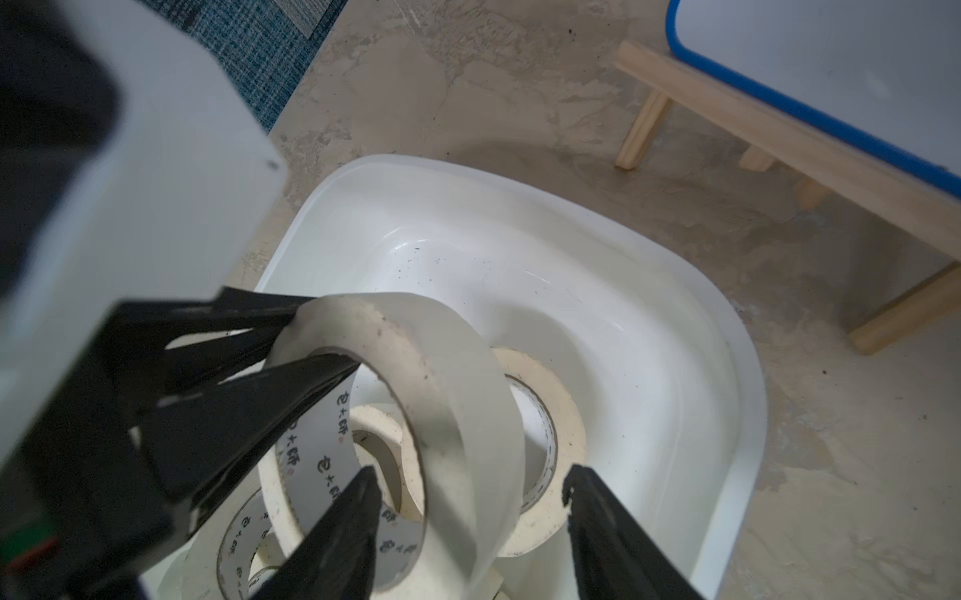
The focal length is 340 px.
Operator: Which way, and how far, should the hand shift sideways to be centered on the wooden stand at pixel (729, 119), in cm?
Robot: It comes to 13.2cm to the right.
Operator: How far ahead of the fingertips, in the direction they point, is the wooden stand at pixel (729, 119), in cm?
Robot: Something like 13.5cm.
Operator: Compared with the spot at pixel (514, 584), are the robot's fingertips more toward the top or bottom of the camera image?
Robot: The robot's fingertips are nearer the top of the camera image than the spot at pixel (514, 584).
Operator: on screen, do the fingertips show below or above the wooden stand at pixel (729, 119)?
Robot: The fingertips appear below the wooden stand at pixel (729, 119) in the frame.
